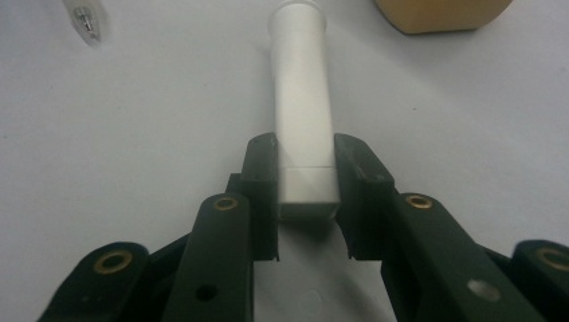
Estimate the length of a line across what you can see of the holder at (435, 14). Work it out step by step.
Real size: about 5.3 cm
Opposite edges: (384, 17), (497, 17)
Size in the image = 497 - 384 = 113 px
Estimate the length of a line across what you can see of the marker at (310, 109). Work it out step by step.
Real size: about 1.7 cm
Opposite edges: (276, 111), (331, 109)
Size in the image = sqrt((331 - 276)^2 + (111 - 109)^2) = 55 px
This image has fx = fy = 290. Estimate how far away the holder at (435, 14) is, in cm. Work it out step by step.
Distance = focal length * real size / size in the image = 290 * 5.3 / 113 = 13.6 cm
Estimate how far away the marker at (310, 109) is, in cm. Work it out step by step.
Distance = focal length * real size / size in the image = 290 * 1.7 / 55 = 9.0 cm
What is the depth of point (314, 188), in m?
0.08
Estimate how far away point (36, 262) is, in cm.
9.3
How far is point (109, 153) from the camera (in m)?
0.11
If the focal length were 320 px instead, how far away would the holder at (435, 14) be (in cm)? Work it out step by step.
Distance = focal length * real size / size in the image = 320 * 5.3 / 113 = 15.0 cm
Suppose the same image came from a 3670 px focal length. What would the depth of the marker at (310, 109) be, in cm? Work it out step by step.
Distance = focal length * real size / size in the image = 3670 * 1.7 / 55 = 113.4 cm
